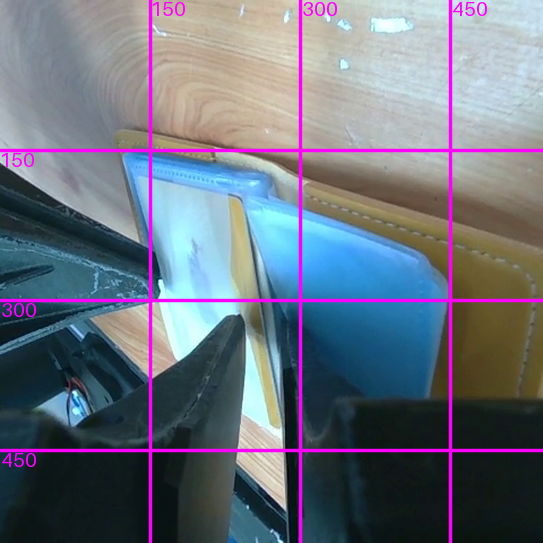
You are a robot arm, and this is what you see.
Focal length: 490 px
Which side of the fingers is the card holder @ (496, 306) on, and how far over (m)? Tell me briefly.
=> My estimate is 0.048 metres to the right.
